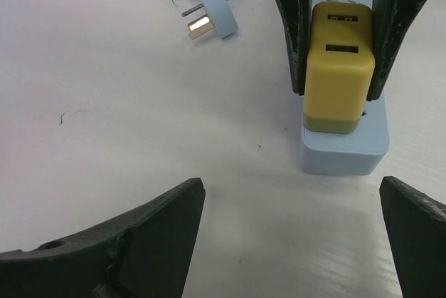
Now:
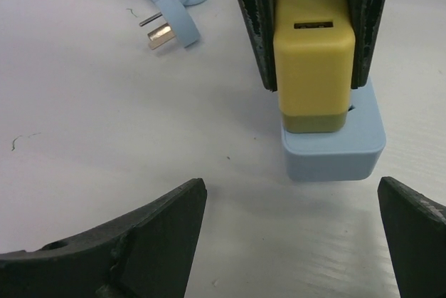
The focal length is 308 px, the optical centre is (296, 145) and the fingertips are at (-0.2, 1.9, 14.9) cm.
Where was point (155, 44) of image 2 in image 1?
[195, 34]
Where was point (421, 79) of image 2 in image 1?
out of view
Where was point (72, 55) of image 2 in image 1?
[116, 39]
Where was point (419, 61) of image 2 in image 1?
out of view
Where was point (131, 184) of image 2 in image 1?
[166, 164]
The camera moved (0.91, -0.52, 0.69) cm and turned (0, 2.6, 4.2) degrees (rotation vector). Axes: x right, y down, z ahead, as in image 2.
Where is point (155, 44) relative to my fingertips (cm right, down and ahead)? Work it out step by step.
Same point in image 1: (195, 34)
Lens distortion: small
With the camera's turn undone = (195, 34) rotated by (0, -2.6, -4.2) degrees = (171, 40)
Parallax in x = 171 - 155 = 16 px
Pixels from centre = 171 - 296 = -125 px
Depth = (focal length × move right - pixels from centre × move ahead) / parallax = (308 × 0.91 - (-125) × 0.69) / 16 = (280.28 - (-86.25)) / 16 = 366.53 / 16 = 22.9 cm
Right of the camera = (x - centre x) × depth / focal length = (155 - 296) × 22.9 / 308 = -10.5 cm
Down from the camera = (y - centre y) × depth / focal length = (44 - 145) × 22.9 / 308 = -7.5 cm
From the fingertips = (right, down, depth) - fingertips = (-10.5, -7.5, 22.9) - (-0.2, 1.9, 14.9) = (-10.3, -9.4, 8.0) cm
Is that point where the fingertips would close? no
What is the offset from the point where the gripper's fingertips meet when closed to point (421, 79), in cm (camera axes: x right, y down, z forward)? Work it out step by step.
Same point in image 1: out of view, so can't triangulate
Depth ≈ 22.0 cm
Right of the camera = (x - centre x) × depth / focal length = (421 - 296) × 22.0 / 308 = 8.9 cm
Down from the camera = (y - centre y) × depth / focal length = (79 - 145) × 22.0 / 308 = -4.7 cm
From the fingertips = (right, down, depth) - fingertips = (8.9, -4.7, 22.0) - (-0.2, 1.9, 14.9) = (9.1, -6.6, 7.1) cm
Is that point where the fingertips would close? no
